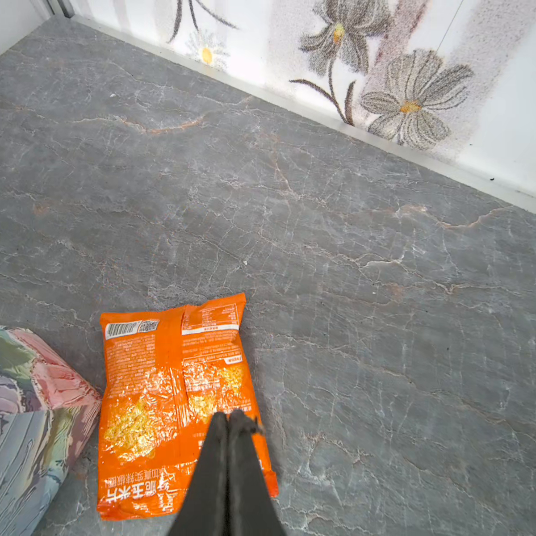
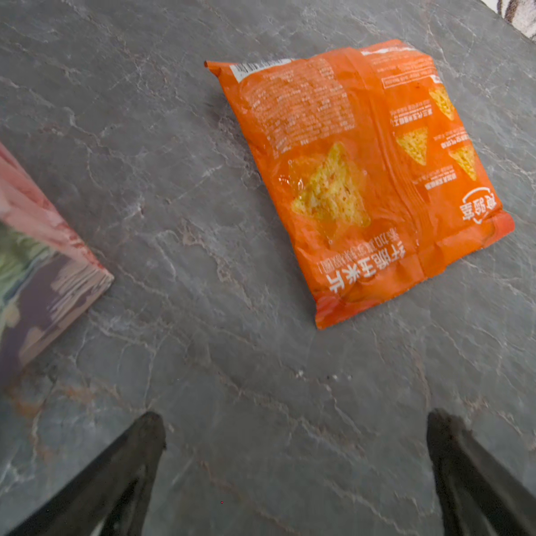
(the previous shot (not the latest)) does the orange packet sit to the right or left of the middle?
left

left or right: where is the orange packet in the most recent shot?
right

